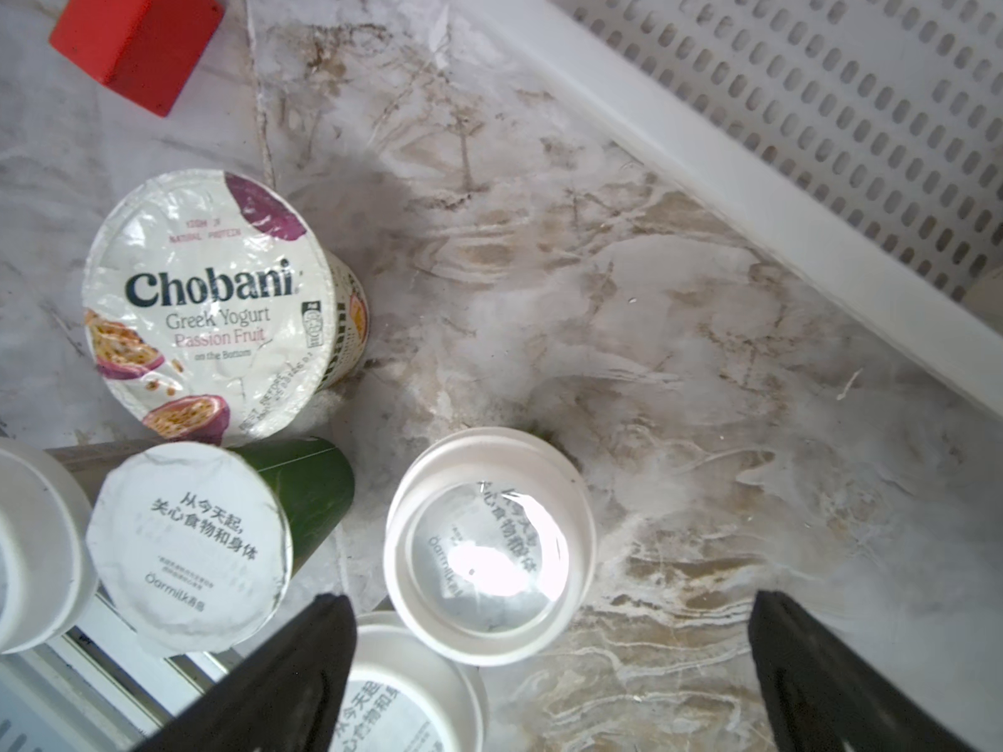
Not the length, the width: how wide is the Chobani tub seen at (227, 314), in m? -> The Chobani tub seen at (227, 314) is approximately 0.093 m in width.
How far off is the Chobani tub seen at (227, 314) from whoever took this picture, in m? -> The camera sees the Chobani tub seen at (227, 314) at a depth of 0.158 m.
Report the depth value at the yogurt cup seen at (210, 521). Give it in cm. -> The z-distance from the camera to the yogurt cup seen at (210, 521) is 15.1 cm.
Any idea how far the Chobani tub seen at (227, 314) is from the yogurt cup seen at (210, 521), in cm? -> The Euclidean distance from the Chobani tub seen at (227, 314) to the yogurt cup seen at (210, 521) measures 7.0 cm.
